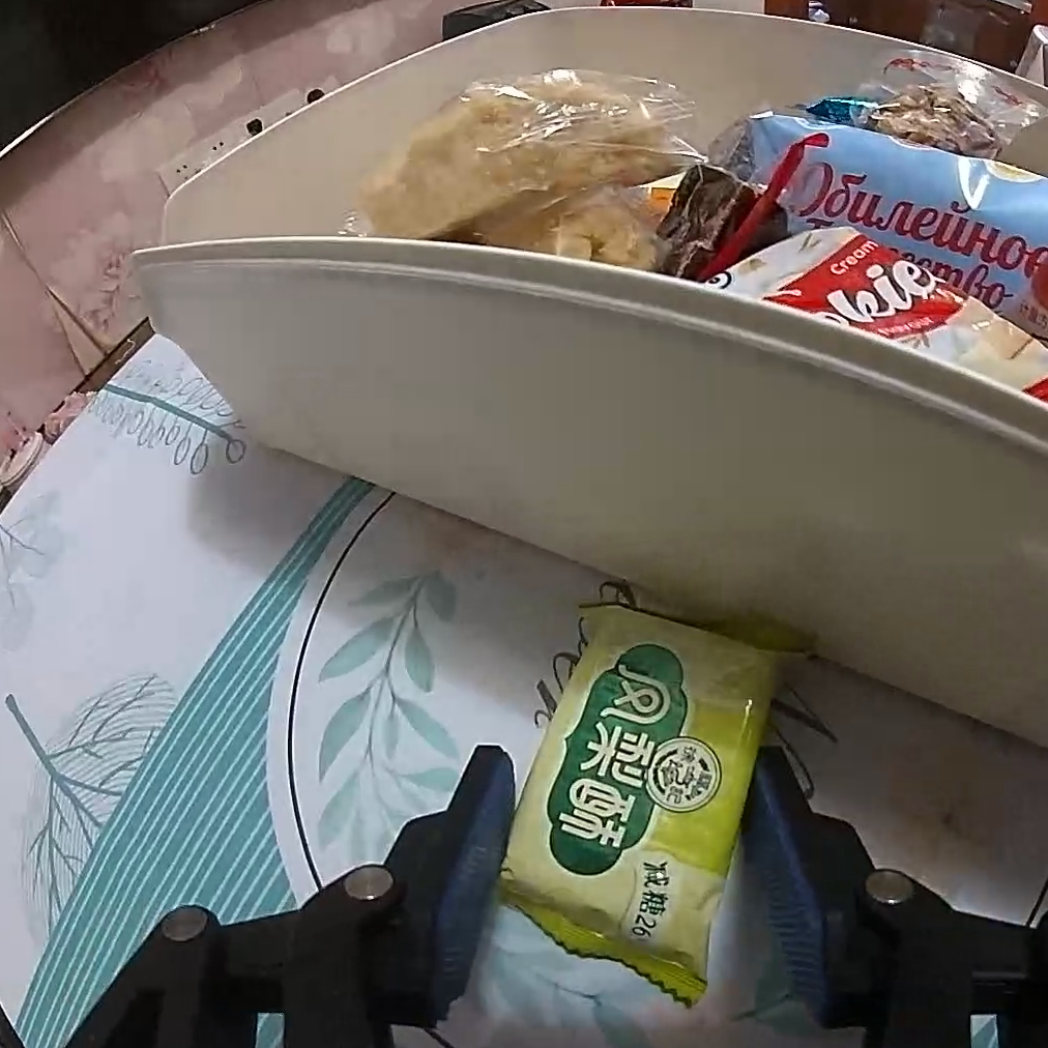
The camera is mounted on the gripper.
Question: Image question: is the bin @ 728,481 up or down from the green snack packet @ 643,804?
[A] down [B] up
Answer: B

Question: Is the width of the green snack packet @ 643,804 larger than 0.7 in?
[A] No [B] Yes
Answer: B

